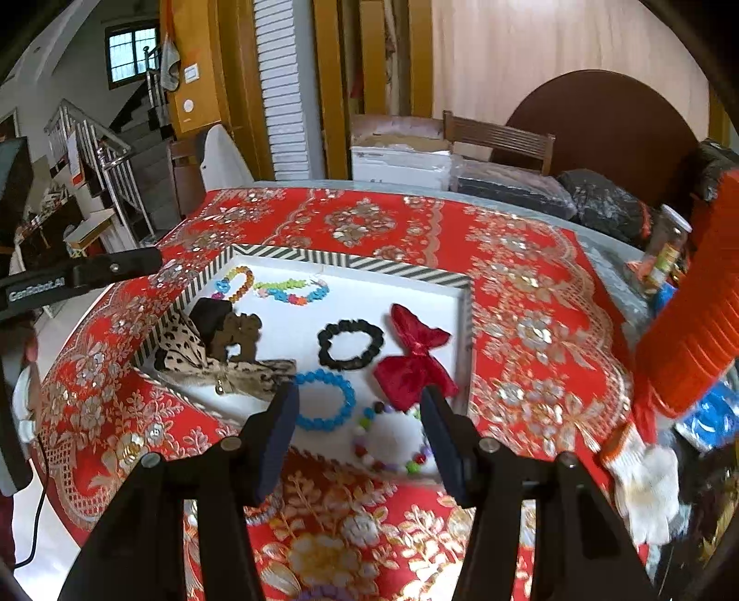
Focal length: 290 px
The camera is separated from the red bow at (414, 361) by 24 centimetres.
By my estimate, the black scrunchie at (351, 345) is 29 centimetres from the camera.
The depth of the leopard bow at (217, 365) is 25 centimetres.
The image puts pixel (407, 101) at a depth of 85 centimetres.
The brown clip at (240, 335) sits 28 centimetres from the camera.
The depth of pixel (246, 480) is 6 centimetres.
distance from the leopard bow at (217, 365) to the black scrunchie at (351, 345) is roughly 14 centimetres
